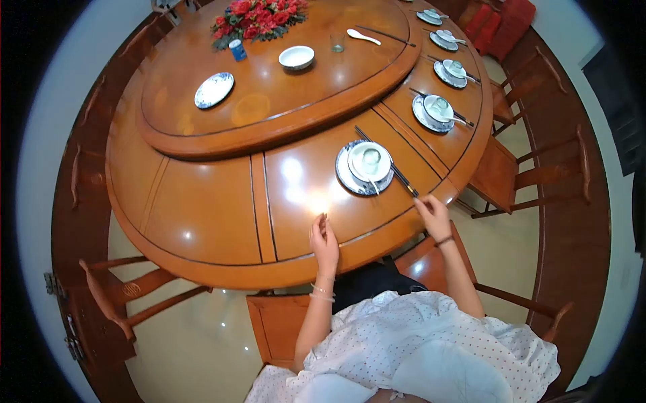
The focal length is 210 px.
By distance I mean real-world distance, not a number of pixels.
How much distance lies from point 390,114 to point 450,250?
471 millimetres

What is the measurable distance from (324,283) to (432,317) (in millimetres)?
257

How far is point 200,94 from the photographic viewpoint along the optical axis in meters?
0.555

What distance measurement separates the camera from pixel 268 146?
57.8 cm

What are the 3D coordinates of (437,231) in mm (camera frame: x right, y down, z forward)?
(207, 51, 373)

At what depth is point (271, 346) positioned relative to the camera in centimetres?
78.9

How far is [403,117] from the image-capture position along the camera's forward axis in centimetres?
61.9

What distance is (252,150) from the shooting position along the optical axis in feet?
1.884

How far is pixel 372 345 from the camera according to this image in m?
0.208

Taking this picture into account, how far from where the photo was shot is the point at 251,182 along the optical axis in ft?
1.870

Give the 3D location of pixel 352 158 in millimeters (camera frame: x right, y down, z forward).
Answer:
(49, -126, 536)

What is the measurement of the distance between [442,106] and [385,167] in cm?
30.6

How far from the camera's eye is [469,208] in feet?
4.137

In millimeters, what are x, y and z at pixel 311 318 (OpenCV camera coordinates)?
(-47, 229, 374)

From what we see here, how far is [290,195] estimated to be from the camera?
287.3 cm
